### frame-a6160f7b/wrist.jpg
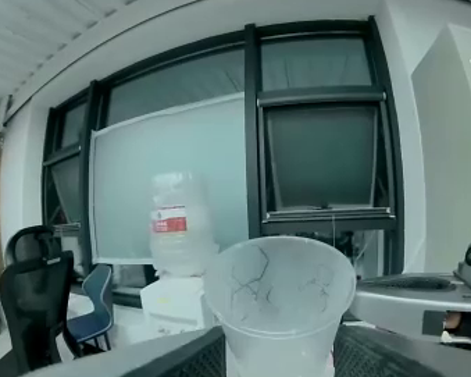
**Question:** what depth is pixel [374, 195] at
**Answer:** 1.28 metres.

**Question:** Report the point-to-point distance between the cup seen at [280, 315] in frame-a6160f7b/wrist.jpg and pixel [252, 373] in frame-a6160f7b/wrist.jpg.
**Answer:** 0.03 metres.

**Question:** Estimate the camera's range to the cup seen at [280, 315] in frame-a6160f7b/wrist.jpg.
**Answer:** 0.09 metres.

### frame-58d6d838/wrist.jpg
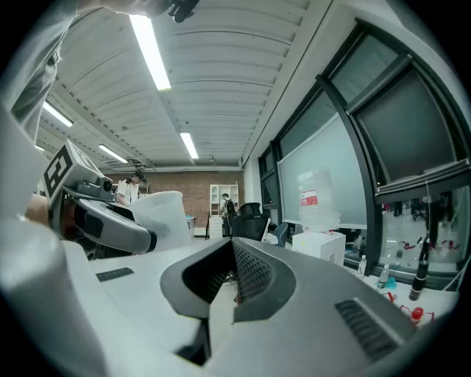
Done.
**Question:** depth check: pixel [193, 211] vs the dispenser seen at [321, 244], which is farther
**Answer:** Pixel [193, 211].

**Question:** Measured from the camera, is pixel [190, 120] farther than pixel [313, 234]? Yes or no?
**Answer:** Yes.

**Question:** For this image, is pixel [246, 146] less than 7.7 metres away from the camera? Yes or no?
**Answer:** Yes.

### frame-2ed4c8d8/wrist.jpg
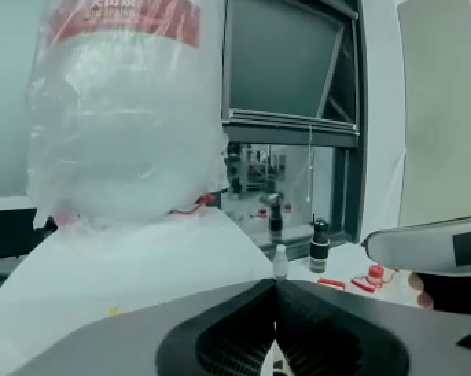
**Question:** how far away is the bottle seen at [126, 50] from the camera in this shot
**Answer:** 0.17 metres.

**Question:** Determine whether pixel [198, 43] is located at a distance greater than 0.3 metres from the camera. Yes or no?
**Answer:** No.

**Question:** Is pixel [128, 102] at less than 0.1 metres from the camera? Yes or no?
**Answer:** No.

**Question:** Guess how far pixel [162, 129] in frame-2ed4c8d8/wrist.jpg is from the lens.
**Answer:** 0.21 metres.

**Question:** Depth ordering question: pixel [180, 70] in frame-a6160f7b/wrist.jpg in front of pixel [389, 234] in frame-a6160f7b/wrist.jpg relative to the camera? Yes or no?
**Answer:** No.

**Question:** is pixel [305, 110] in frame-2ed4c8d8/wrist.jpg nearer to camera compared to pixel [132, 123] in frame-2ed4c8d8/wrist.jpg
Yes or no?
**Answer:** No.

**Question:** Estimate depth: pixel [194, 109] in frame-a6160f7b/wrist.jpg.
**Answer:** 1.66 metres.

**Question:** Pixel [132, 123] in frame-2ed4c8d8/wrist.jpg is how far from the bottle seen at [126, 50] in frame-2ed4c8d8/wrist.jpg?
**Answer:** 0.07 metres.

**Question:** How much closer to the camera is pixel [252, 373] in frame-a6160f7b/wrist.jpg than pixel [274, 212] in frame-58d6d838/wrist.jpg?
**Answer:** 2.57 metres.

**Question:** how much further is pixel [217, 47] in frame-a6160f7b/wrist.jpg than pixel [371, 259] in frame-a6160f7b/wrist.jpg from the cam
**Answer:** 0.37 metres.

